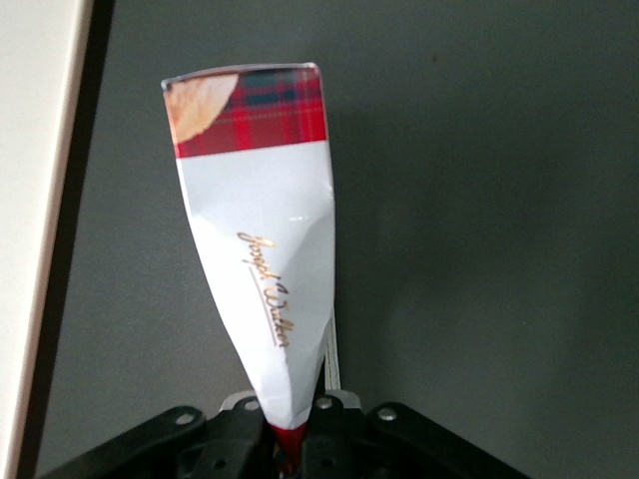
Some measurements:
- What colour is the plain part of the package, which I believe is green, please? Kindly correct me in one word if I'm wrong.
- White
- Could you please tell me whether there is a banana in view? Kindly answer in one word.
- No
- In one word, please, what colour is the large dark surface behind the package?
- Grey
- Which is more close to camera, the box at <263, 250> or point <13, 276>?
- The box at <263, 250> is nearer the lens.
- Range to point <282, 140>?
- Around 9.1 cm.
